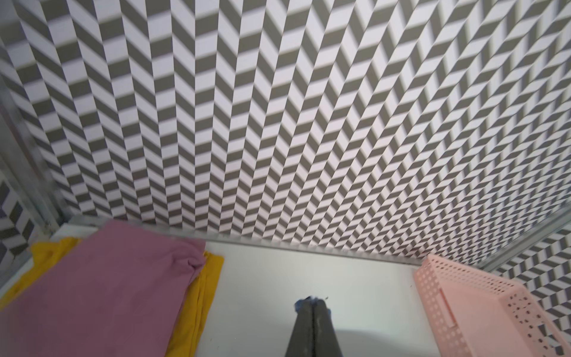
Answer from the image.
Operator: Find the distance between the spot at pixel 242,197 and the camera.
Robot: 40.9 cm.
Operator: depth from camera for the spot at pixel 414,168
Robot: 40.5 cm.
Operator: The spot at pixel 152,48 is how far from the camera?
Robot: 24.1 cm.
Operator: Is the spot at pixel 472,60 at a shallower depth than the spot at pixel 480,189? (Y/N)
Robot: Y.
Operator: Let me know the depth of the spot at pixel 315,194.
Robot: 42.4 cm.
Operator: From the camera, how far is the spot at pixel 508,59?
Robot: 28.3 cm.
